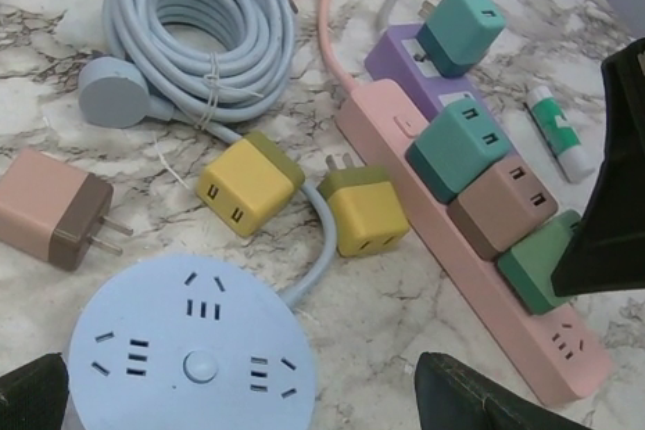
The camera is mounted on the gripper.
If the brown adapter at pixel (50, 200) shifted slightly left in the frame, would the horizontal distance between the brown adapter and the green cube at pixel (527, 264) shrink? No
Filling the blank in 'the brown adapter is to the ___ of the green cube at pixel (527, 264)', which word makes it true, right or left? Left
